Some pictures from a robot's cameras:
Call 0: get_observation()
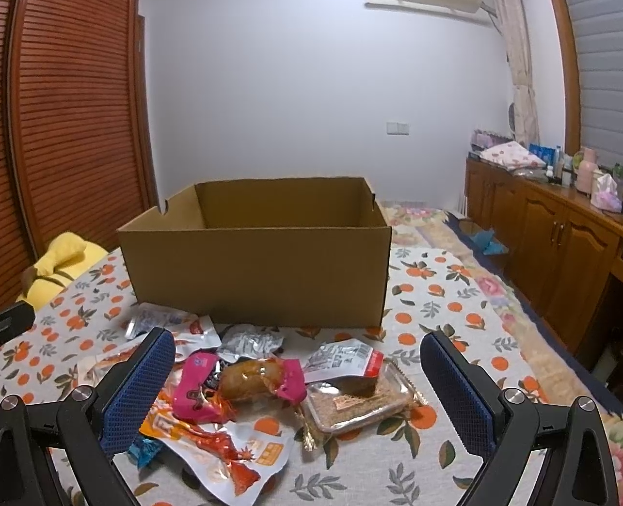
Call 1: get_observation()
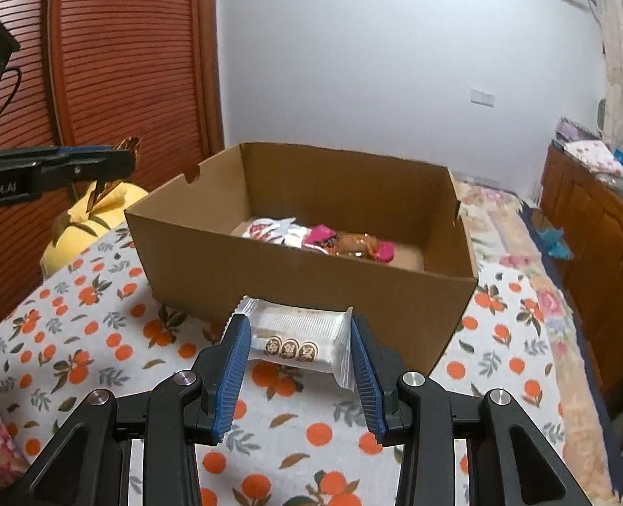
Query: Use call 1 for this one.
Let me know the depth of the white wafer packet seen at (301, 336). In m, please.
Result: It's about 0.11 m away.
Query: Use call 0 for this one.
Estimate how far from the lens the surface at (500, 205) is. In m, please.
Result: Estimated at 1.64 m.
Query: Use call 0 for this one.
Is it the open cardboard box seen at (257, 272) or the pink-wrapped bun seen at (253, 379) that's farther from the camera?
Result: The open cardboard box is further.
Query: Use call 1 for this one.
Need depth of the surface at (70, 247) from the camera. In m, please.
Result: Estimated at 0.49 m.
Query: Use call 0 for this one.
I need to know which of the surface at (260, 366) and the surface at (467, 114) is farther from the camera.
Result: The surface at (467, 114), it's more distant.
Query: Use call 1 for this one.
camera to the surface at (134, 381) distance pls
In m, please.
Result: Roughly 0.23 m from the viewpoint.
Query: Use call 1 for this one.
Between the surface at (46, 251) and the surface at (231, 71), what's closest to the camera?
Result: Closer: the surface at (46, 251)
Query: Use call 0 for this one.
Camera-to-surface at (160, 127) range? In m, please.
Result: Depth: 2.05 m.
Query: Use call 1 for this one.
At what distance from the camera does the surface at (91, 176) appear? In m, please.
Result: The depth is 0.14 m.
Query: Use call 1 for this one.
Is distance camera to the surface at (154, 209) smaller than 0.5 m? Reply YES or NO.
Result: YES
